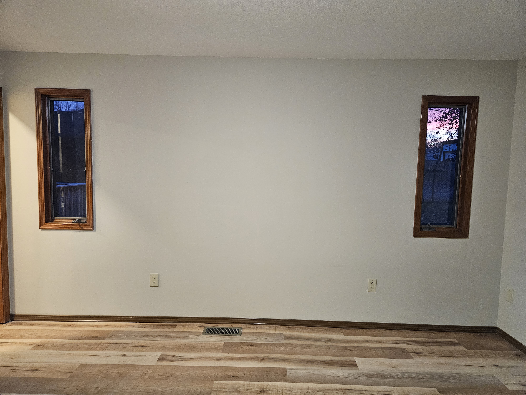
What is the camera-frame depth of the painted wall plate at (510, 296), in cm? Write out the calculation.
Opposite edges: (510, 288), (509, 302)
Actual span across the line of sight ≈ 12.0 cm
Apparent span = sqrt((510 - 509)^2 + (302 - 288)^2) = 14 px
Focal length ≈ 350 px
Depth = focal length * actual span / apparent span = 350 * 12.0 / 14 = 300.0 cm
